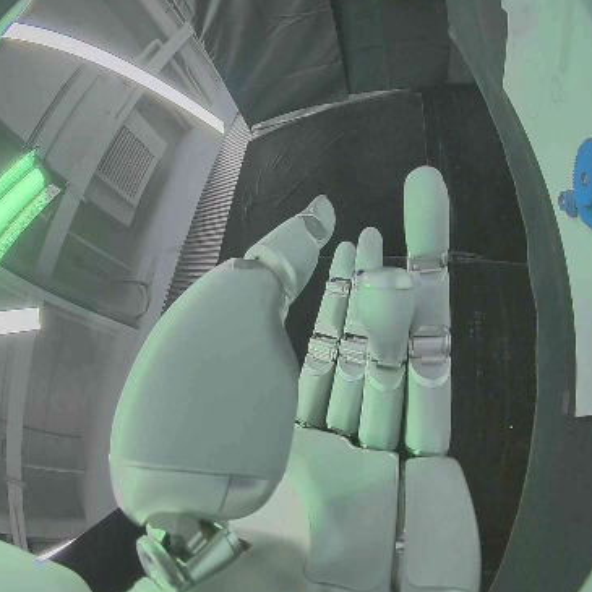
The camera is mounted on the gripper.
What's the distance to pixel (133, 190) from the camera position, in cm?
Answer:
Its depth is about 143.0 cm.
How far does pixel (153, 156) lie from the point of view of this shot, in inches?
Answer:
That's 60.2 in.
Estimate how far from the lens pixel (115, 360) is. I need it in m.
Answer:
Close to 1.254 m.
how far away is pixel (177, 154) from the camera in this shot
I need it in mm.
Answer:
That's 1726 mm.
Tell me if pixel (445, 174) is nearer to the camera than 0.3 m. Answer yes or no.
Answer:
no
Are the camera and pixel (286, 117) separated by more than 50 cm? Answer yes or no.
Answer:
yes
